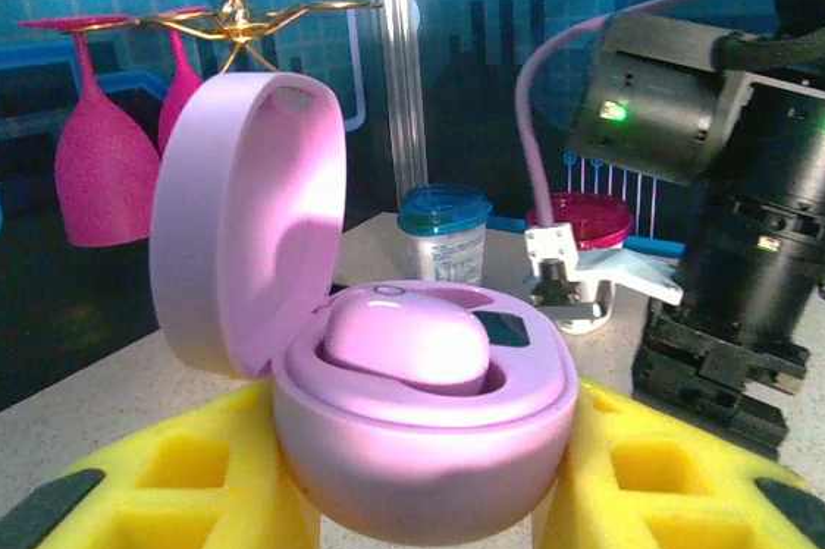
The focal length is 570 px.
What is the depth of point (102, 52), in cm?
52.2
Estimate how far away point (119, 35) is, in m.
0.533
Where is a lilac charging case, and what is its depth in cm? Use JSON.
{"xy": [402, 463], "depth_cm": 5.7}
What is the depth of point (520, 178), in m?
0.808
